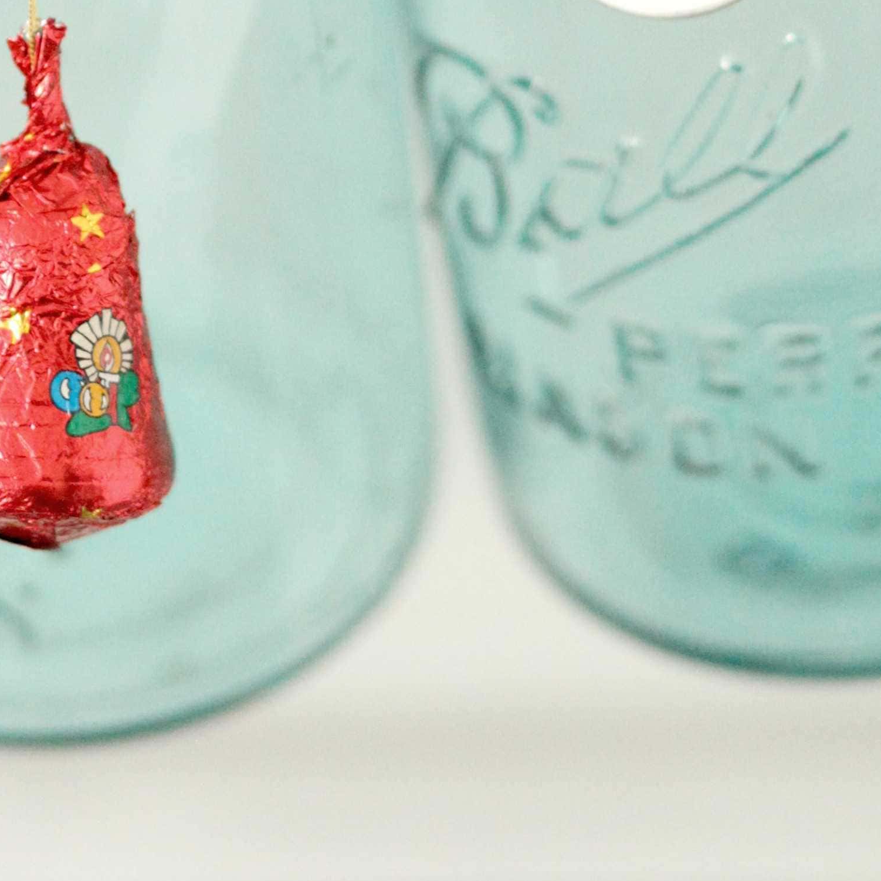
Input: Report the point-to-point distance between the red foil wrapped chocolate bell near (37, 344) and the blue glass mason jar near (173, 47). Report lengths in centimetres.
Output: 7.0
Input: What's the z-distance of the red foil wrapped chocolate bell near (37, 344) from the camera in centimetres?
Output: 45.2
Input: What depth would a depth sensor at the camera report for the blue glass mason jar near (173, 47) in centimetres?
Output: 51.3
